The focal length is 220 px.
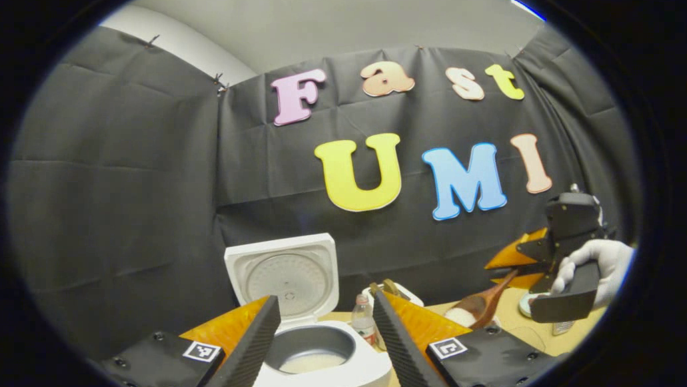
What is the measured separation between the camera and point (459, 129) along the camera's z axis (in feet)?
2.698

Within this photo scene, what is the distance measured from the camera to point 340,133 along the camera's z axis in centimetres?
91.2

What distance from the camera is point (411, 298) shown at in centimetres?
52.7

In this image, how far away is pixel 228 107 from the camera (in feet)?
3.335

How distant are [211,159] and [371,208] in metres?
0.839

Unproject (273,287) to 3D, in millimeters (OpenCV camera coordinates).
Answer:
(-167, 262, 453)

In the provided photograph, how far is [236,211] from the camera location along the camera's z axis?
36.49 inches

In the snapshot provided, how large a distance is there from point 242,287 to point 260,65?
3.013 m

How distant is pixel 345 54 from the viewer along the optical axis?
0.978 meters

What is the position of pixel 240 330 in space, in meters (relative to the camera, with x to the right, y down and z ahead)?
(-0.055, 0.087, 0.085)

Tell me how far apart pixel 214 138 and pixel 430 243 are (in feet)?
3.982

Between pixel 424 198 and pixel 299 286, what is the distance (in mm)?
606

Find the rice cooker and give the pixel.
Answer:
[323,377]

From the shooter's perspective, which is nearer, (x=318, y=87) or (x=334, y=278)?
(x=334, y=278)

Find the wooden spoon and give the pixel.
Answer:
[480, 303]

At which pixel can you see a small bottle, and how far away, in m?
(364, 318), 0.493 m

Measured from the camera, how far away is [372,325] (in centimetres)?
48.9

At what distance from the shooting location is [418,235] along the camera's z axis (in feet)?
2.670

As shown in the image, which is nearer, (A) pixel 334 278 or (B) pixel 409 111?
(A) pixel 334 278

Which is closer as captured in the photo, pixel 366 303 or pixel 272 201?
pixel 366 303
